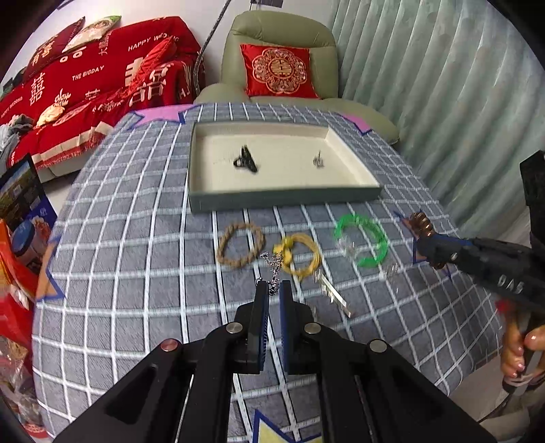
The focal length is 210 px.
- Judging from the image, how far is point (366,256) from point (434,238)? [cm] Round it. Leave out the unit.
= 11
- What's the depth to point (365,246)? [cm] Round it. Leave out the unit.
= 26
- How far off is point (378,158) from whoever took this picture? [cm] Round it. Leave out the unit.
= 45
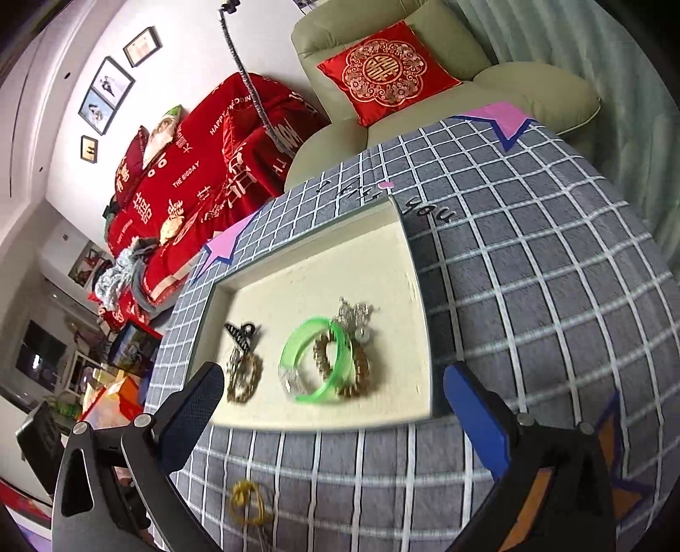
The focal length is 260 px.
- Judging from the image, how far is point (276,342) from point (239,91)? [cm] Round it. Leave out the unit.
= 153
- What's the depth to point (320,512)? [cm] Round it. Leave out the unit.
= 15
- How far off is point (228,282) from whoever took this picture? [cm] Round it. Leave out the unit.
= 37
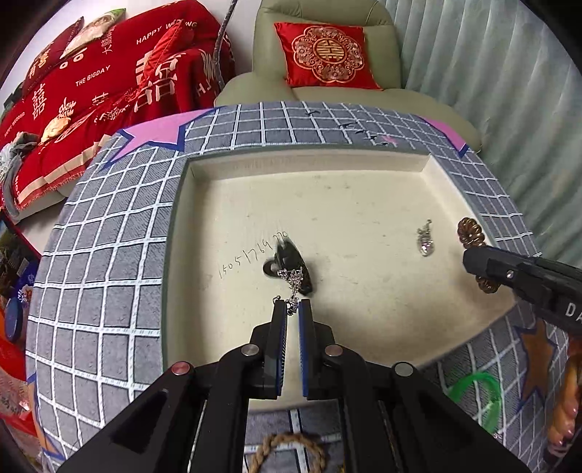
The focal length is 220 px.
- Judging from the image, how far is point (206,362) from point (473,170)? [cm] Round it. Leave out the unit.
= 49
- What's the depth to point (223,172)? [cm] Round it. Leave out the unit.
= 21
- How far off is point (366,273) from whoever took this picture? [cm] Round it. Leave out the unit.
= 17
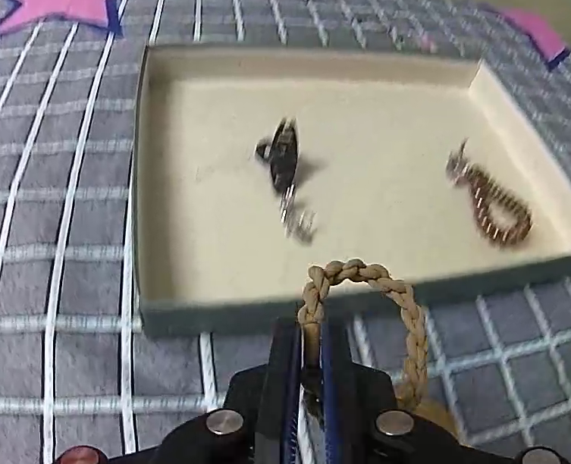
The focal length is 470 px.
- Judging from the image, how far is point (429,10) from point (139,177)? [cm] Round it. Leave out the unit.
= 43
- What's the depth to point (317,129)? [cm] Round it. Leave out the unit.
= 33
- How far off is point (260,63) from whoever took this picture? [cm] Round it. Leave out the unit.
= 34
